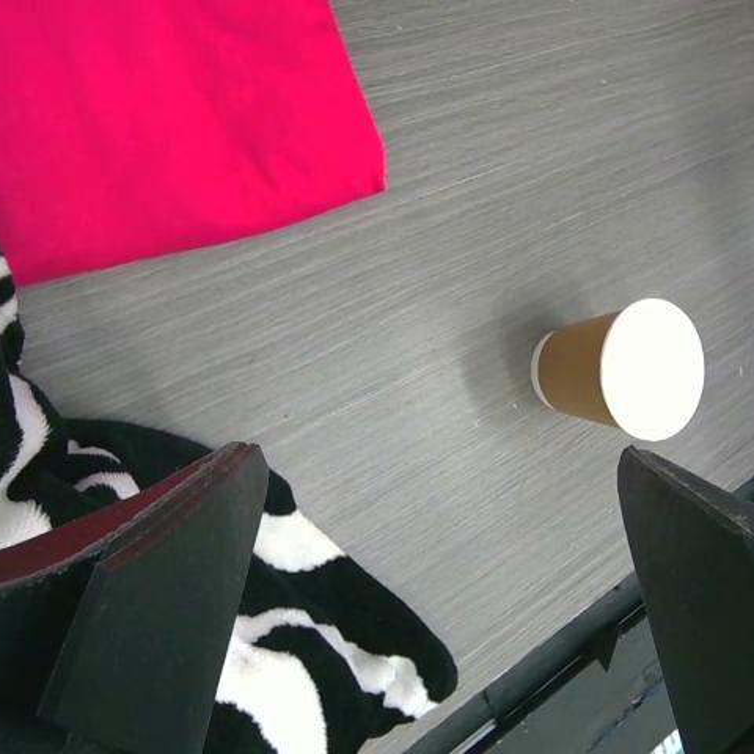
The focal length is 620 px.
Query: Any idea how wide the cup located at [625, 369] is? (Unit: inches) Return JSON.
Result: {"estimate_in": 4.2}
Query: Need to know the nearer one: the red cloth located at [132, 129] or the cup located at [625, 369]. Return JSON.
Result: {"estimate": "red cloth"}
